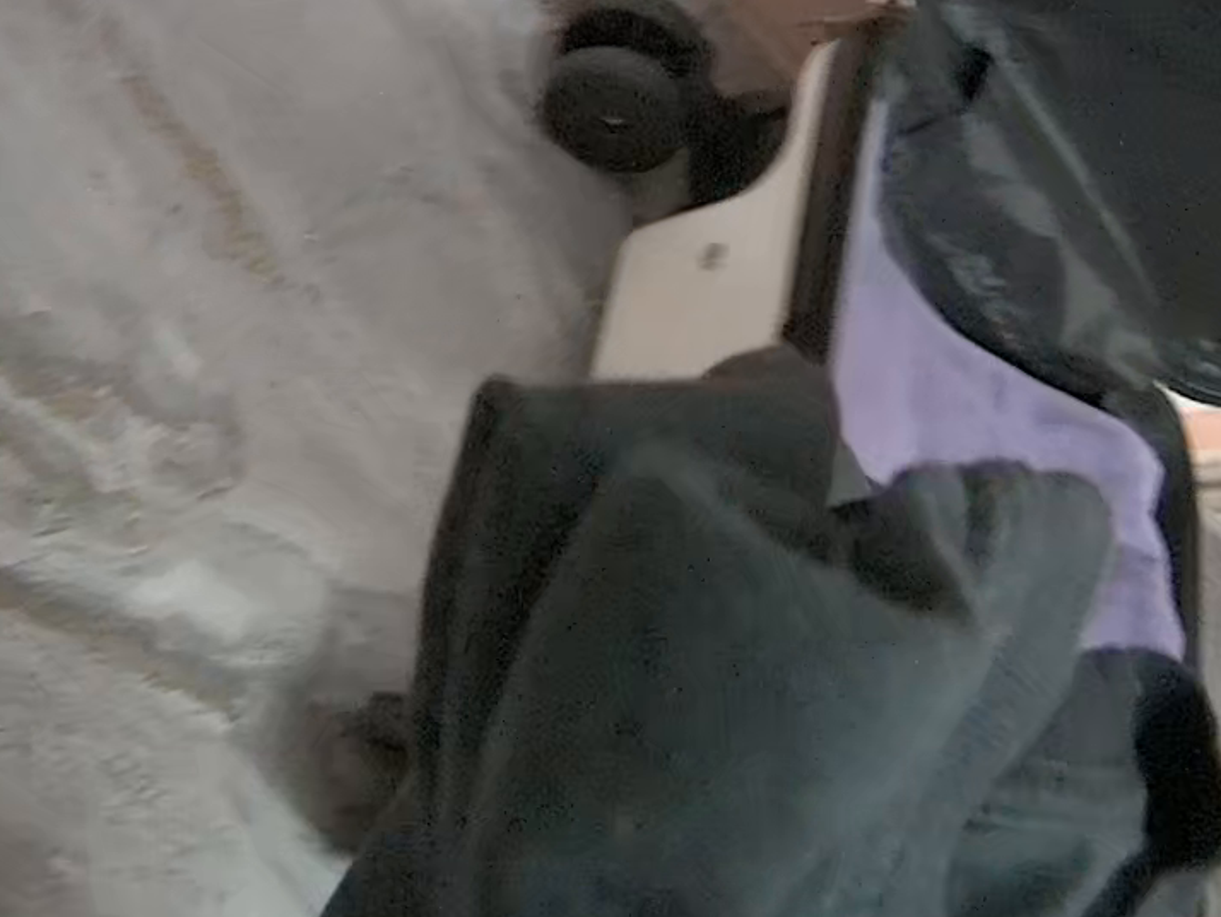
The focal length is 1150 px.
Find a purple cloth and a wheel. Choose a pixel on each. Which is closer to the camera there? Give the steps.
Purple cloth: at (934, 401), depth ≈ 52.0 cm
Wheel: at (616, 101), depth ≈ 42.8 cm
Comparison: 42.8 < 52.0
Answer: wheel
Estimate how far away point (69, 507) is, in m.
0.299
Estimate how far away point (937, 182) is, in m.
0.497
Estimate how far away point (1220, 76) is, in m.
0.451
